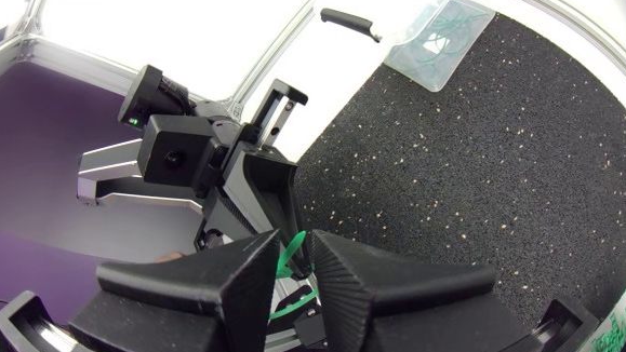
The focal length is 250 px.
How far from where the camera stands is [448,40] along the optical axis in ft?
1.08

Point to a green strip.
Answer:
[296, 303]

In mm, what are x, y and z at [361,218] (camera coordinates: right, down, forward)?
(79, 69, 387)

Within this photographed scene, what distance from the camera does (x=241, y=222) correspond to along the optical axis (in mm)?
148

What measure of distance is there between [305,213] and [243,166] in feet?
1.07

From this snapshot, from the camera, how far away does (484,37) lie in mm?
291

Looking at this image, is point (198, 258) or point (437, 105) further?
point (437, 105)

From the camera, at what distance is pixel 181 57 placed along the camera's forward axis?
0.57 metres

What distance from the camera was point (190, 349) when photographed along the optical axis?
29 millimetres

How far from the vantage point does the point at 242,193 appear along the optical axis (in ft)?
0.48

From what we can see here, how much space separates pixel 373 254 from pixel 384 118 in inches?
14.42

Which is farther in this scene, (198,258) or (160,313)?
(198,258)

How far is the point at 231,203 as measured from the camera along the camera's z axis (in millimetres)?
161

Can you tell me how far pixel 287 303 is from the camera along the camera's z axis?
39.7cm

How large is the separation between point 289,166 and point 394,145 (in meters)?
0.25

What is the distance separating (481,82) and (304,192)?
37.6 centimetres

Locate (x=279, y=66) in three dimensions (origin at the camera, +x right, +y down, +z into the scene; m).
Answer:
(-0.095, -0.320, 0.662)
